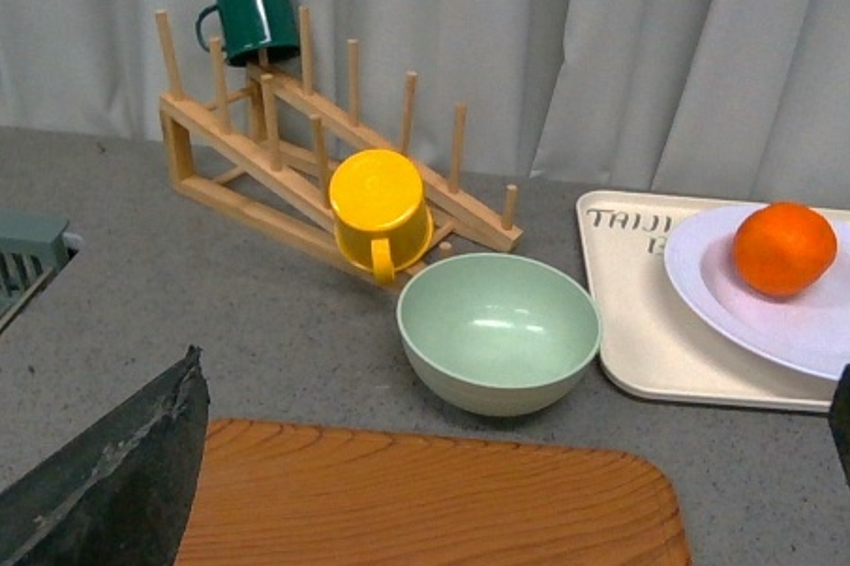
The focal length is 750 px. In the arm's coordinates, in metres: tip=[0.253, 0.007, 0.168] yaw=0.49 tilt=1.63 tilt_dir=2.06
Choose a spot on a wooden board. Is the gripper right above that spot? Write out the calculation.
Wooden board: pixel (428, 565)
Where the gripper would land: below the image
Gap right in the image ≈ -0.010 m
Gap up in the image ≈ 0.194 m
Image right, in the arm's axes = (cos(yaw), sin(yaw)) = (cos(0.49), sin(0.49)) = (0.882, 0.471)
Image up, in the arm's axes = (-sin(yaw), cos(yaw)) = (-0.471, 0.882)
Move = gap right × image right + gap up × image up = -0.010 × (0.882, 0.471) + 0.194 × (-0.471, 0.882) = (-0.100, 0.166) m
Goal = tip + move = (0.253, 0.007) + (-0.100, 0.166) = (0.153, 0.173) m
Distance to move = √((-0.100)² + 0.166²) = 0.194 m
Lined up (within 0.02 m)? 0.194 ≥ 0.02, so no
